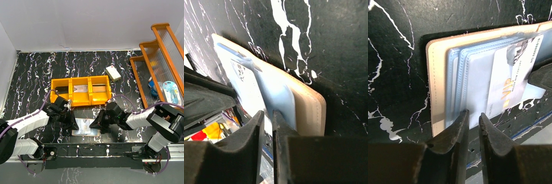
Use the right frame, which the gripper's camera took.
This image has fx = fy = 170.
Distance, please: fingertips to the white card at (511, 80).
50 millimeters

